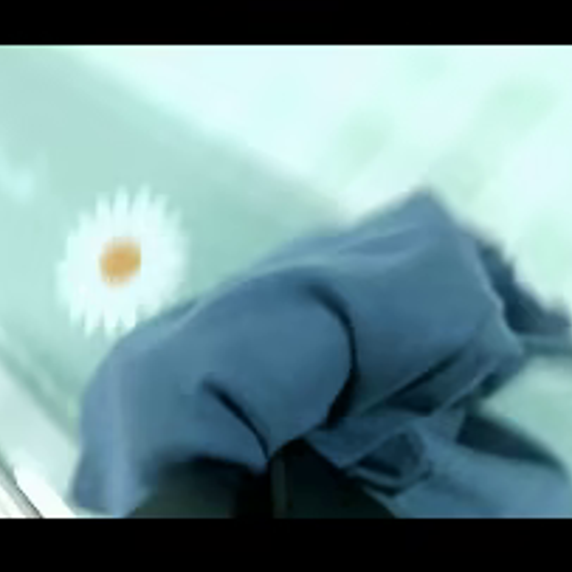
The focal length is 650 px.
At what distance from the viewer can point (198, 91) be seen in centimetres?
52.6

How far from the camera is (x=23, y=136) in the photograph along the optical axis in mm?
584

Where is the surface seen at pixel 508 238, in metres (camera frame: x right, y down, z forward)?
(0.138, -0.029, 0.411)

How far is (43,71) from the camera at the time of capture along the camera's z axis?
1.954 ft

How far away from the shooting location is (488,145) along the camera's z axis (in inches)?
17.09

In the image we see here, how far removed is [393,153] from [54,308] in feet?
0.961

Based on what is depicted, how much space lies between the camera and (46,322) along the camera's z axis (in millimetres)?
521

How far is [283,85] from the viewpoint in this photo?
0.501m

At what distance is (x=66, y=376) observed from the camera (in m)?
0.501

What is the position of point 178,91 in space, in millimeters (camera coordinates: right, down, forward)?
(-88, -159, 533)

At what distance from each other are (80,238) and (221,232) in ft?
0.428

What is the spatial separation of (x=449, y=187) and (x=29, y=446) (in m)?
0.372

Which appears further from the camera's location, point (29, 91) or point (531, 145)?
point (29, 91)

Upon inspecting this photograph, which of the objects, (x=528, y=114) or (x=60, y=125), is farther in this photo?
(x=60, y=125)

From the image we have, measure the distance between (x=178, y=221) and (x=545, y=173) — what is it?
0.847ft

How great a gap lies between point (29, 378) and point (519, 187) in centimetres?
39.3

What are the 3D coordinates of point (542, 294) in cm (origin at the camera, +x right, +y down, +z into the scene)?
(15.2, 0.5, 39.4)

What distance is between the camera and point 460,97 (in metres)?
0.452

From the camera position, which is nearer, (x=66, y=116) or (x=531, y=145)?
(x=531, y=145)

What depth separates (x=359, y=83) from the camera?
481 millimetres

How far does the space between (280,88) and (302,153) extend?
0.061 meters
